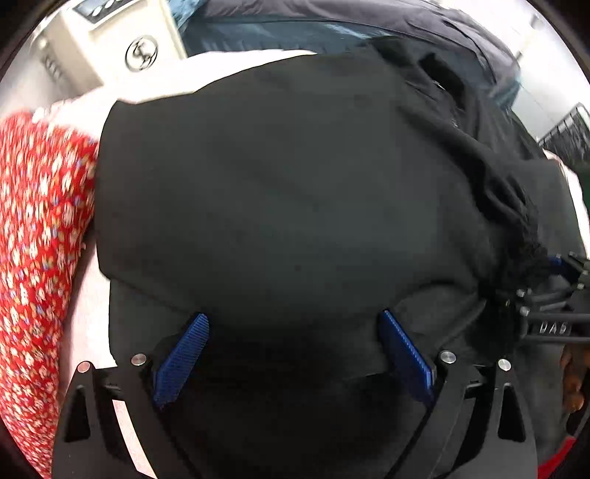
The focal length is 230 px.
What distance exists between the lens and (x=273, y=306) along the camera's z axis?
11.4 cm

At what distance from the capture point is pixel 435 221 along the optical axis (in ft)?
0.414

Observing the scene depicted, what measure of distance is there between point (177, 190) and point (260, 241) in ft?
0.201

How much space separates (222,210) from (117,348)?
114mm

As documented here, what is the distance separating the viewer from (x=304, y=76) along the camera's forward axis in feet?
0.474

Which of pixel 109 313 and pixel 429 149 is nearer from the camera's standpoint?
pixel 109 313

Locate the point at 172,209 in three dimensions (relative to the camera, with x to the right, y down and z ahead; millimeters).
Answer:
(-73, -23, 119)

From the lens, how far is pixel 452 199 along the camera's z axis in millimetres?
129

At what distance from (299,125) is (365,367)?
152mm

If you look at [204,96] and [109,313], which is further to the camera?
[204,96]

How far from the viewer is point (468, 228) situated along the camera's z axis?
12.3cm

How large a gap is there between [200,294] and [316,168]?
9.8 cm

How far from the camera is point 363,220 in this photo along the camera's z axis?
0.404 ft

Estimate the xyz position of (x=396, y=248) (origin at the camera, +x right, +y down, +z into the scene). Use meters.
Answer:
(0.058, 0.001, 0.121)

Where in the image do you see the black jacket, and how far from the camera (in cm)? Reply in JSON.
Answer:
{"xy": [280, 192], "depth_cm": 12.4}

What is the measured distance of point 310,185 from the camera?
12.5 centimetres

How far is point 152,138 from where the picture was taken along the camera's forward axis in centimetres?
12.5
